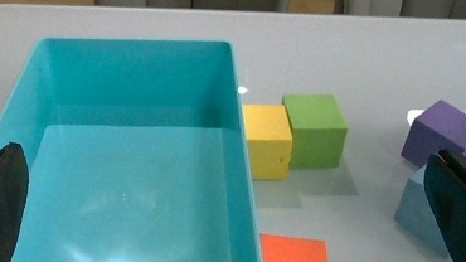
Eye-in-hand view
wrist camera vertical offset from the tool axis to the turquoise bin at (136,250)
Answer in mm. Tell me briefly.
I'd say 334 mm down.
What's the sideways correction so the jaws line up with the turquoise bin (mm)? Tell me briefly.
47 mm left.
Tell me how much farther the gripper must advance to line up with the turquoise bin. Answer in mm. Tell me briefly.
About 251 mm.
